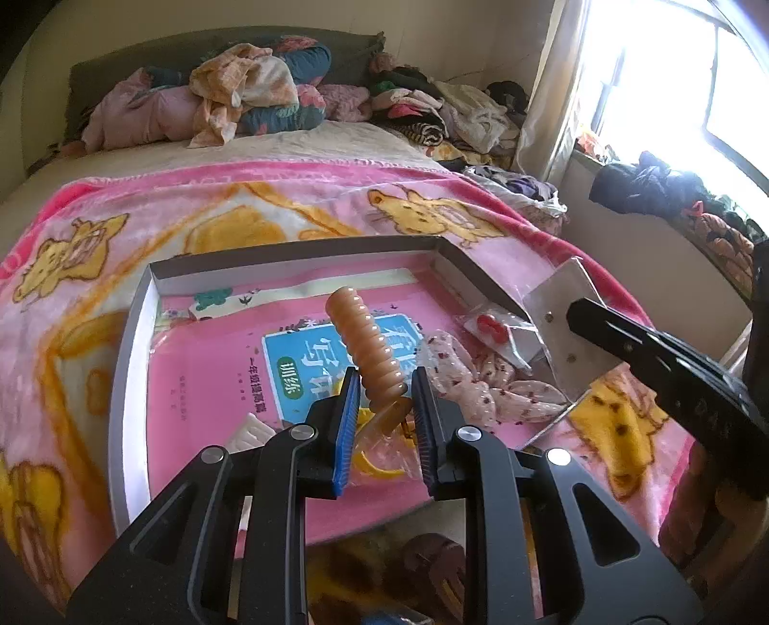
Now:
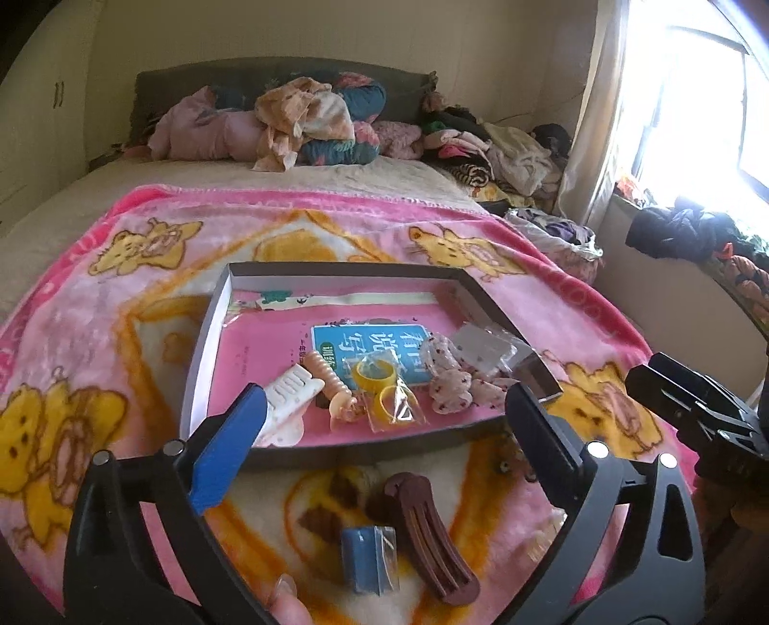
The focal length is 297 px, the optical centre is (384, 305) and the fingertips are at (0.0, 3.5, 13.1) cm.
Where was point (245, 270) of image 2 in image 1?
[173, 269]
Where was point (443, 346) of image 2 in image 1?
[447, 347]
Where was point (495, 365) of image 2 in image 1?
[507, 361]
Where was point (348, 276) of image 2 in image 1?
[301, 259]
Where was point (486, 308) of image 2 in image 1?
[479, 284]
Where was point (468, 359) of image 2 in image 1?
[473, 357]
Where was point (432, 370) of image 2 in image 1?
[436, 384]
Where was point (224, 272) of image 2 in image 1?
[145, 275]
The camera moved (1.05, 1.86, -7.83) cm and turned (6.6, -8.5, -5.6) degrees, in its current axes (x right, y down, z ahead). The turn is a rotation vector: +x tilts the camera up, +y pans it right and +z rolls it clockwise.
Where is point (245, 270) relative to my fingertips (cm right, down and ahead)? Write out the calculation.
Same point in image 1: (173, 269)
Lens distortion: too large to triangulate
Depth by eye ≈ 31.4 cm
Right of the camera ≈ -15.9 cm
Down from the camera ≈ -4.0 cm
Offset = (right, down, depth) − fingertips = (-15.9, -4.0, 31.4) − (0.0, 3.5, 13.1) = (-15.9, -7.5, 18.3) cm
Is that point where the fingertips would close? no
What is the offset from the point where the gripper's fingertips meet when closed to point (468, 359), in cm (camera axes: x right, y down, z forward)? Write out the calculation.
Same point in image 1: (473, 357)
Lens distortion: small
With the camera's turn undone = (473, 357) rotated by (-6.6, 8.5, 5.6) degrees = (519, 409)
Parallax in x = 519 − 468 = 51 px
Pixels from centre = 519 − 384 = 135 px
Depth = (focal length × move right − pixels from centre × move ahead) / parallax = (297 × 1.05 − 135 × (-7.83)) / 51 = (311.85 − (-1057.05)) / 51 = 1368.9 / 51 = 26.8 cm
Right of the camera ≈ 8.0 cm
Down from the camera ≈ 5.0 cm
Offset = (right, down, depth) − fingertips = (8.0, 5.0, 26.8) − (0.0, 3.5, 13.1) = (8.0, 1.5, 13.7) cm
Is that point where the fingertips would close? no
